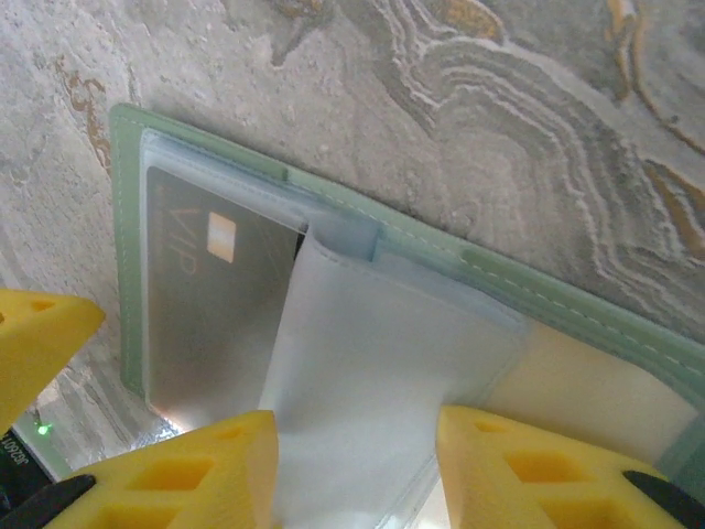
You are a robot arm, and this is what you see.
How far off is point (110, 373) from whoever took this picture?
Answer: 183 mm
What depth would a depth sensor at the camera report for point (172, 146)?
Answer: 109 mm
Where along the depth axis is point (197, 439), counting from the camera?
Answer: 76 mm
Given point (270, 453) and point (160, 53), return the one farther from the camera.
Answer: point (160, 53)
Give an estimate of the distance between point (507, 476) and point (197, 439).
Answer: 52 mm
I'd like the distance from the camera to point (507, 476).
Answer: 63 mm
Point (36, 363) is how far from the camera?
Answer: 143 mm
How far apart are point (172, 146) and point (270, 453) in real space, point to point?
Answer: 78 mm
